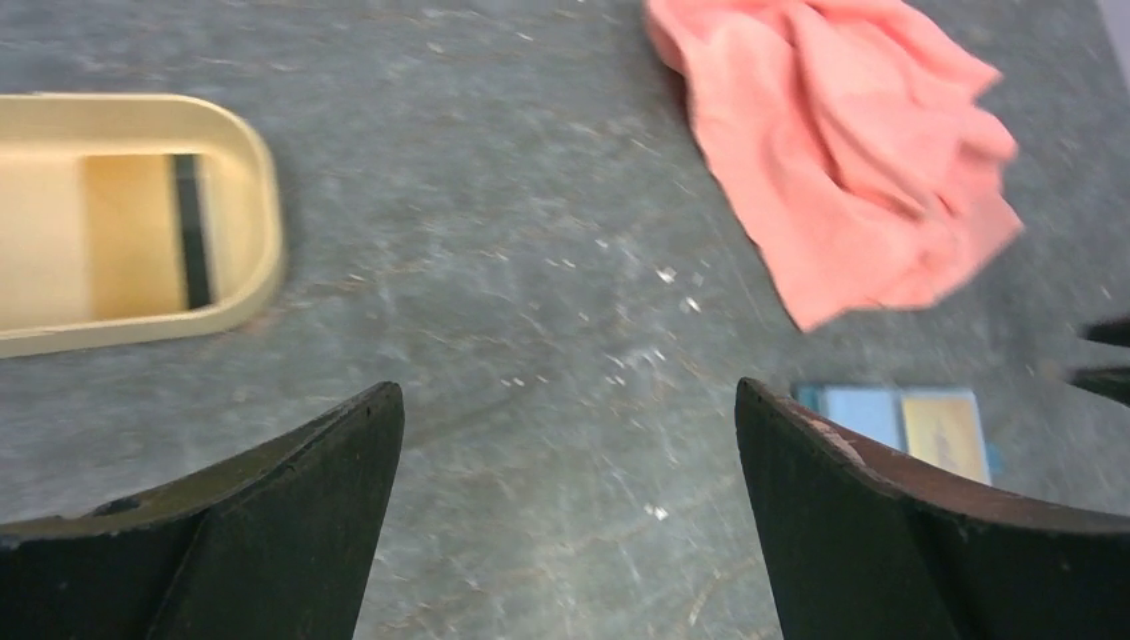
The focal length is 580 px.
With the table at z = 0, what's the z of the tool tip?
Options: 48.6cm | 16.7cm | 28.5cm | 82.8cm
16.7cm
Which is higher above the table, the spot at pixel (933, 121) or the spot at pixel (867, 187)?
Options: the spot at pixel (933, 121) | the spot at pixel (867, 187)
the spot at pixel (933, 121)
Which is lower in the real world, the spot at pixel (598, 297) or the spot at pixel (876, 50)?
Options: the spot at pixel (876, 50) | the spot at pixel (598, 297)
the spot at pixel (598, 297)
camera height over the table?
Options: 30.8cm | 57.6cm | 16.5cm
30.8cm
